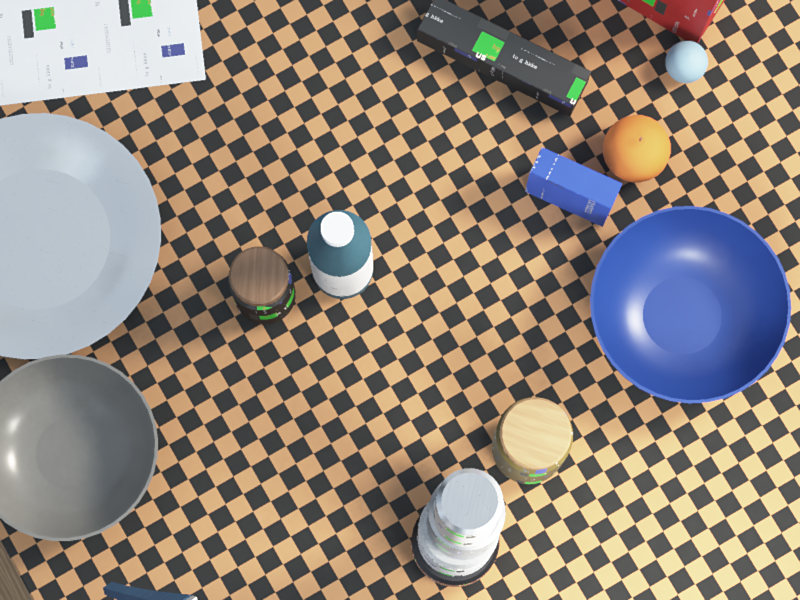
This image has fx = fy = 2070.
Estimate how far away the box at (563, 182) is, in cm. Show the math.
Physical size: about 8.5 cm
Opposite edges: (532, 168), (612, 205)
Apparent size = sqrt((612 - 532)^2 + (205 - 168)^2) = 88 px
Depth = focal length * physical size / apparent size = 2070 * 8.5 / 88 = 199.9 cm
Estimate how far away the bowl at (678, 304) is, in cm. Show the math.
Physical size: about 19.4 cm
Opposite edges: (590, 304), (790, 304)
Apparent size = 790 - 590 = 200 px
Depth = focal length * physical size / apparent size = 2070 * 19.4 / 200 = 200.8 cm
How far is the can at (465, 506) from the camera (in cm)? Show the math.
Physical size: about 5.2 cm
Opposite edges: (437, 492), (496, 521)
Apparent size = sqrt((496 - 437)^2 + (521 - 492)^2) = 66 px
Depth = focal length * physical size / apparent size = 2070 * 5.2 / 66 = 163.1 cm
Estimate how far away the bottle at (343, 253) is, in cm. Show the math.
Physical size: about 5.9 cm
Opposite edges: (309, 256), (371, 252)
Apparent size = sqrt((371 - 309)^2 + (256 - 252)^2) = 62 px
Depth = focal length * physical size / apparent size = 2070 * 5.9 / 62 = 197.0 cm
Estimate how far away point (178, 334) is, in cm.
206.4
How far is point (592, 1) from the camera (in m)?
2.13
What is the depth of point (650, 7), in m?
2.10
